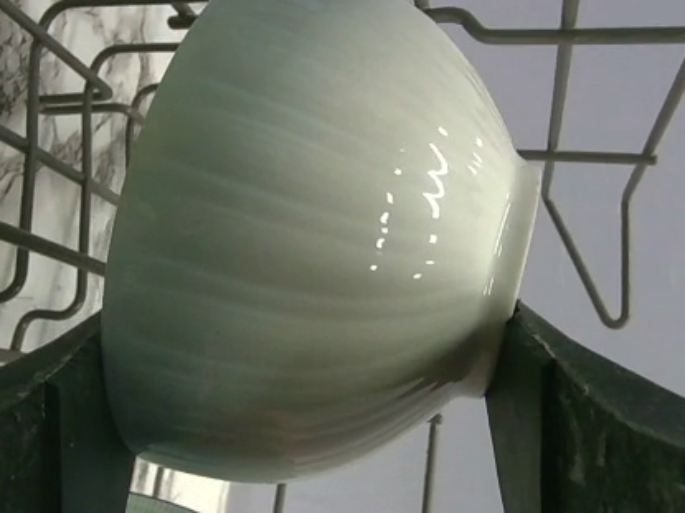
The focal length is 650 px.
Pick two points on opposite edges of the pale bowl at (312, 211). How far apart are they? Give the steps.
True size ~ 7.3 cm
Opposite edges: (125, 186), (519, 285)
Size in the image = sqrt((519 - 125)**2 + (285 - 186)**2) = 406 px
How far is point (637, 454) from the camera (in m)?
0.064
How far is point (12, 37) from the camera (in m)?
0.254
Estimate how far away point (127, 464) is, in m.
0.117
